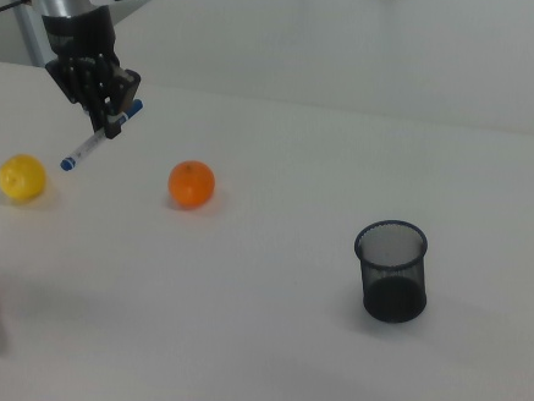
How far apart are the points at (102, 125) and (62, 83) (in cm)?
7.2
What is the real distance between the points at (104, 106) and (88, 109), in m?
0.03
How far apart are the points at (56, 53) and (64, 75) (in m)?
0.07
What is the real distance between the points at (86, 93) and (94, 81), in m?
0.04
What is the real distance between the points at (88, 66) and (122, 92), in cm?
5.2
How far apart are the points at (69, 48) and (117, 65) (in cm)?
6.1
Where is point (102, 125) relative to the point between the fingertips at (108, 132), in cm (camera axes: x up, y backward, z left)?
0.9, 0.1, 0.8
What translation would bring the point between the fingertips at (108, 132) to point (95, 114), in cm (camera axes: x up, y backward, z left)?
2.3, 1.5, 1.2
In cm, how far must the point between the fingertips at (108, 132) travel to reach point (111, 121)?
3.3
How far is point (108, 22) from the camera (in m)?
0.85
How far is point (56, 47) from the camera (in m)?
0.84
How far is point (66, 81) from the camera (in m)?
0.92
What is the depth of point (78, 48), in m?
0.84
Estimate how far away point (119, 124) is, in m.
0.93
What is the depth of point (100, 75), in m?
0.87
